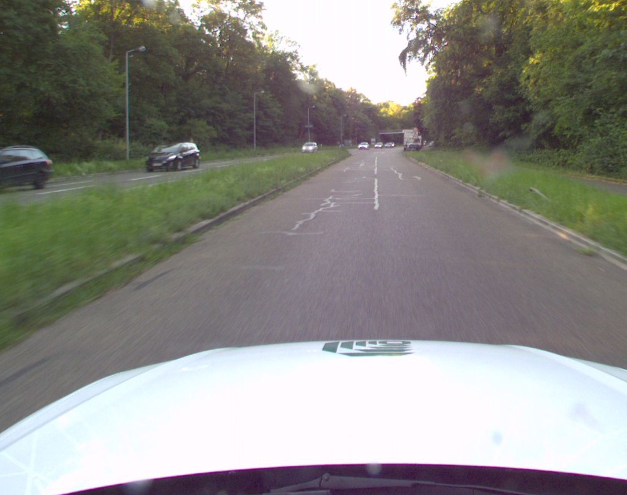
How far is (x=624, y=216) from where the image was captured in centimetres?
789

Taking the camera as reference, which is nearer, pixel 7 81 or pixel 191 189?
pixel 191 189

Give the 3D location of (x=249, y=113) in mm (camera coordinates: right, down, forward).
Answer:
(-9142, -19188, 76893)

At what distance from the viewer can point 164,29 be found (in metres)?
48.6

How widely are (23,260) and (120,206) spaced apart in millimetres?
2956

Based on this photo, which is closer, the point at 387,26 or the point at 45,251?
the point at 45,251

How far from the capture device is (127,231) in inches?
304

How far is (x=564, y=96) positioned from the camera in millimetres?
20113

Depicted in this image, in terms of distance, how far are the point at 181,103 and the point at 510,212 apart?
5119 cm

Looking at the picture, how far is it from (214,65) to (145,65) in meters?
14.7

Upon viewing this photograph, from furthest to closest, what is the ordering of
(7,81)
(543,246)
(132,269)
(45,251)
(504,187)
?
(7,81) → (504,187) → (543,246) → (132,269) → (45,251)

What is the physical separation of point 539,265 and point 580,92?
52.7 ft

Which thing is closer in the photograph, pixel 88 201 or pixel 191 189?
pixel 88 201

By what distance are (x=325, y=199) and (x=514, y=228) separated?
6.04m

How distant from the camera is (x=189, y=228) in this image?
8.60 metres

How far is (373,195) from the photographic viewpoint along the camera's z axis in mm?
14974

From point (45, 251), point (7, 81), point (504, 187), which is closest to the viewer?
point (45, 251)

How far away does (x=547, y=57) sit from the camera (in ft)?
77.3

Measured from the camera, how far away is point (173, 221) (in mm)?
8818

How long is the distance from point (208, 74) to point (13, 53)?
32.2m

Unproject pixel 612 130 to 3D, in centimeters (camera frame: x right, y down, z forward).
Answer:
(1047, -395, 1765)

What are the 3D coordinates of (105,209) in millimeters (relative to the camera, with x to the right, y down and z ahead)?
(-3026, -608, 8287)

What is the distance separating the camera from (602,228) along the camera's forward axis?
24.3ft
